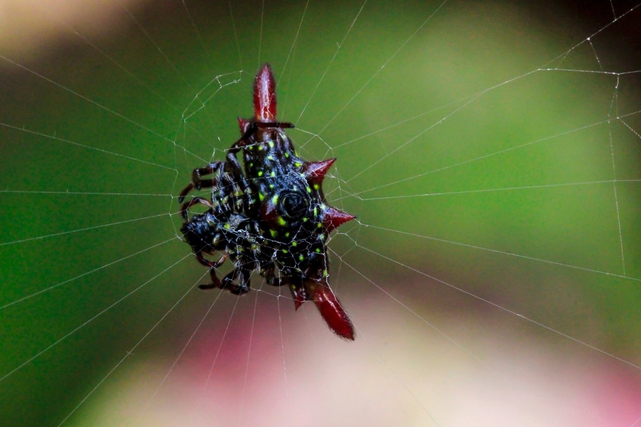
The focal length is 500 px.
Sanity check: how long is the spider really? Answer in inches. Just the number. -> 0.5
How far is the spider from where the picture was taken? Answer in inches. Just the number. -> 0.8
